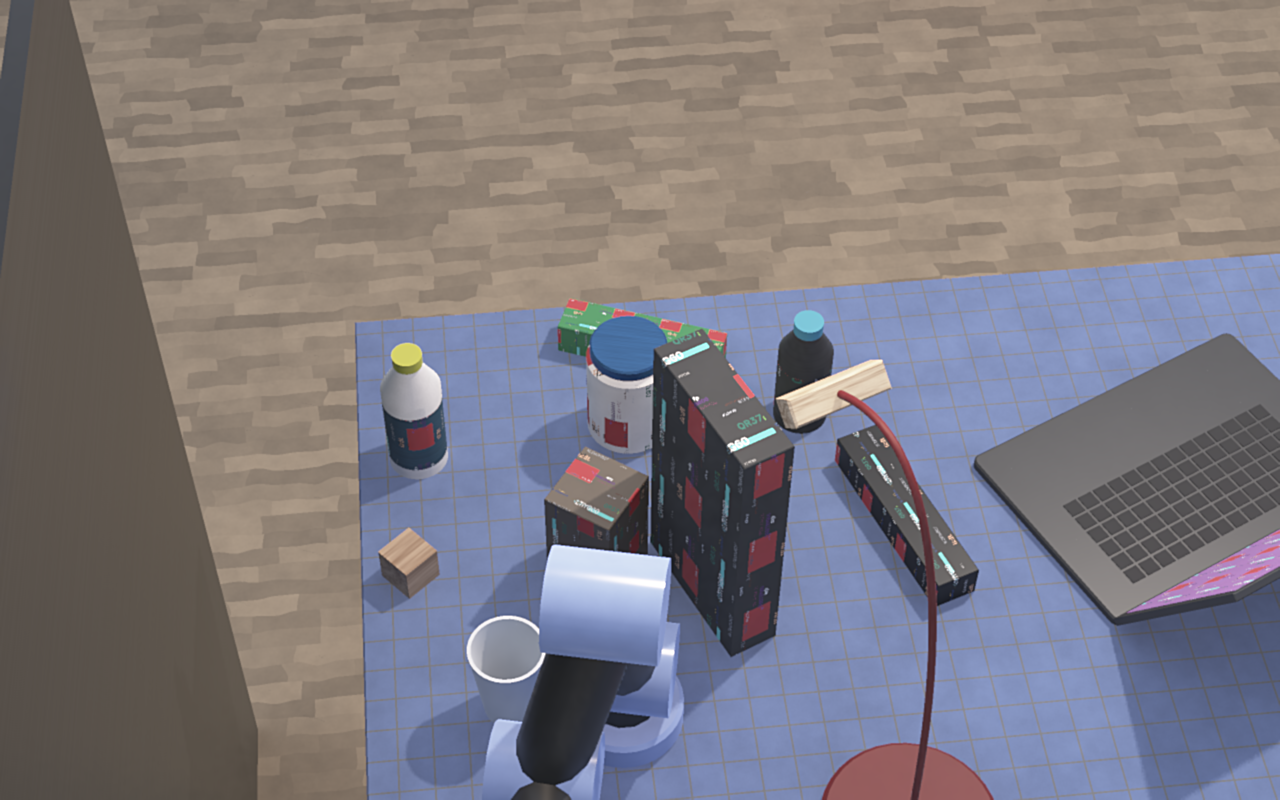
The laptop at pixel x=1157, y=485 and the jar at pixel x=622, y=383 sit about 56cm from each other.
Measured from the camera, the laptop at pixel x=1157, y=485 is 212cm away.
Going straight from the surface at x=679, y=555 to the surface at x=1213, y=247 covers 182cm.
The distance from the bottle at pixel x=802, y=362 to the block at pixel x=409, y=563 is 44cm.
